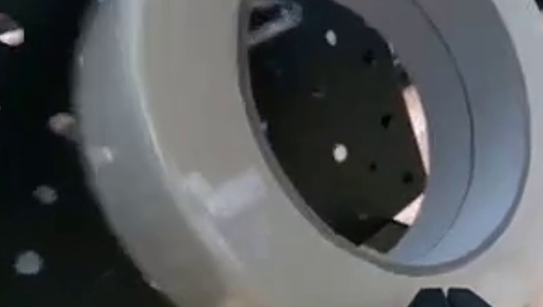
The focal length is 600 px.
- Estimate how far from the lens the surface at (228, 163) is. I need it in millimetres.
- Roughly 98 mm.
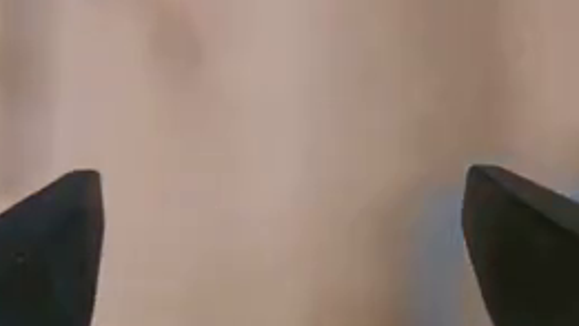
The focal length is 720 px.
- Estimate how far from the lens the surface at (43, 311) is. I need it in millimetres.
- Roughly 81 mm.
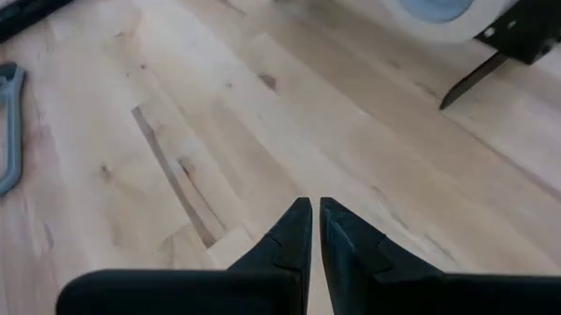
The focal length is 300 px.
- Estimate how far from the lens the surface at (257, 31) is. I need it in millimetres.
- Roughly 355 mm.
